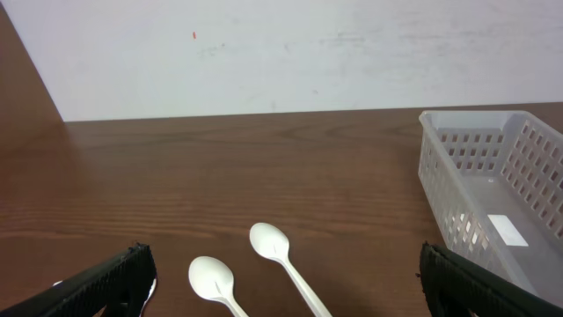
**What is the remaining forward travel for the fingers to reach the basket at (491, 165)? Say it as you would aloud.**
twenty-six centimetres

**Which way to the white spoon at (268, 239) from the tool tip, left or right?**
left

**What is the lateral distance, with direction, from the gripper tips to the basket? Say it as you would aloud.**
twenty-seven centimetres to the right

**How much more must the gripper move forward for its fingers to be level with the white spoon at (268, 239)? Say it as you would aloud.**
seventeen centimetres

